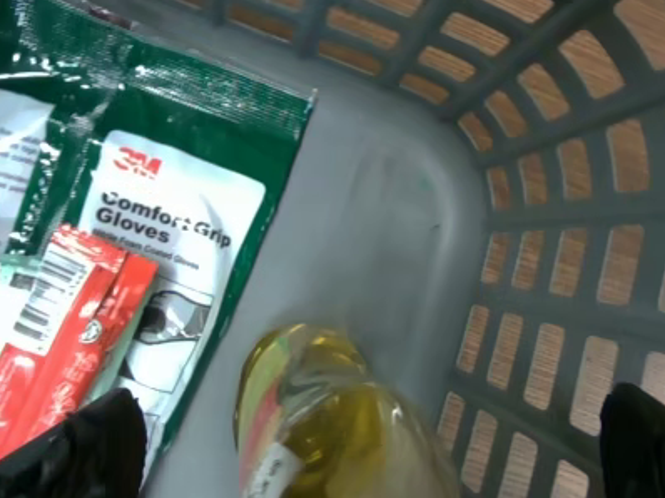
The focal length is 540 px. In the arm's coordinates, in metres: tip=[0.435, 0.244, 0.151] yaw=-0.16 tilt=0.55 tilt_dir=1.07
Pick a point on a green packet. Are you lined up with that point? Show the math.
Green packet: pixel (55, 122)
Going straight down, the gripper lands at: (310, 329)
Gap right in the image ≈ -0.092 m
Gap up in the image ≈ 0.075 m
Image right, in the arm's axes = (cos(yaw), sin(yaw)) = (cos(-0.16), sin(-0.16)) = (0.987, -0.159)
Image up, in the arm's axes = (-sin(yaw), cos(yaw)) = (0.159, 0.987)
Move = gap right · image right + gap up · image up = -0.092 · (0.987, -0.159) + 0.075 · (0.159, 0.987) = (-0.079, 0.089) m
Target = tip + move = (0.435, 0.244) + (-0.079, 0.089) = (0.356, 0.333) m
Length of the move = √((-0.079)² + 0.089²) = 0.119 m
Lined up (within 0.02 m)? 0.119 ≥ 0.02, so no
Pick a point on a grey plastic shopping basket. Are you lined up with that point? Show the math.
Grey plastic shopping basket: pixel (593, 206)
Going straight down, the gripper lands at: (310, 329)
Gap right in the image ≈ 0.081 m
Gap up in the image ≈ 0.044 m
Image right, in the arm's axes = (cos(yaw), sin(yaw)) = (cos(-0.16), sin(-0.16)) = (0.987, -0.159)
Image up, in the arm's axes = (-sin(yaw), cos(yaw)) = (0.159, 0.987)
Move = gap right · image right + gap up · image up = 0.081 · (0.987, -0.159) + 0.044 · (0.159, 0.987) = (0.087, 0.031) m
Target = tip + move = (0.435, 0.244) + (0.087, 0.031) = (0.522, 0.275) m
Length of the move = √(0.087² + 0.031²) = 0.092 m
Lined up (within 0.02 m)? 0.092 ≥ 0.02, so no
